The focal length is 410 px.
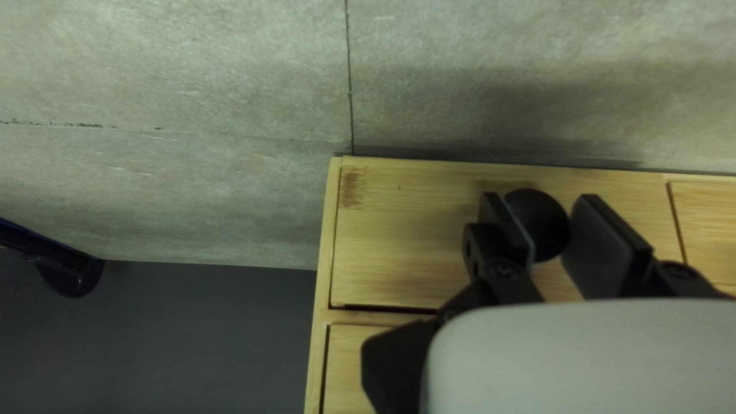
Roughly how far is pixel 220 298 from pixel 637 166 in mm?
446

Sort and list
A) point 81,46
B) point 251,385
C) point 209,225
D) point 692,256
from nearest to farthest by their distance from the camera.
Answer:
point 81,46 < point 692,256 < point 209,225 < point 251,385

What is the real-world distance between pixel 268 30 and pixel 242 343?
1.398 feet

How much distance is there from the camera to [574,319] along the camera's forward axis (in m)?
0.08

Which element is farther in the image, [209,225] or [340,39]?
[209,225]

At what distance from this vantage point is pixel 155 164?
23.8 centimetres

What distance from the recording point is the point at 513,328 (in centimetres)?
7.6

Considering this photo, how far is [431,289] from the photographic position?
0.18 metres

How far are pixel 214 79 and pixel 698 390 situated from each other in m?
0.17

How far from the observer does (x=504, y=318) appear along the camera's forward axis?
3.09 inches

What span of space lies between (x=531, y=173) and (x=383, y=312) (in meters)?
0.10

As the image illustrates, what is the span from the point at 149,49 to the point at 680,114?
20.8 cm

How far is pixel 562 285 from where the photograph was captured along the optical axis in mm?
179

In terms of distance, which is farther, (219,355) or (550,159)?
(219,355)

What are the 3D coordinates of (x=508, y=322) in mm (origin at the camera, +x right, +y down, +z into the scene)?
(27, 22, 77)

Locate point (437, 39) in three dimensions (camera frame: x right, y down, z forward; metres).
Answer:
(0.023, -0.056, 0.136)

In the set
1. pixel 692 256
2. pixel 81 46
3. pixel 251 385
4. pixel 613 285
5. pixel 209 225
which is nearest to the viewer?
pixel 613 285

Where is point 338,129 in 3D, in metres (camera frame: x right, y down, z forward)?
(-0.014, -0.036, 0.190)

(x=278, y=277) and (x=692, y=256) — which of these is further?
(x=278, y=277)

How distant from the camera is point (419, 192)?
19.2cm

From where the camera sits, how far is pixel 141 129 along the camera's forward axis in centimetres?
20.1

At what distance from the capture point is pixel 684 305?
0.08 metres

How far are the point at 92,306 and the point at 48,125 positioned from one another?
378mm
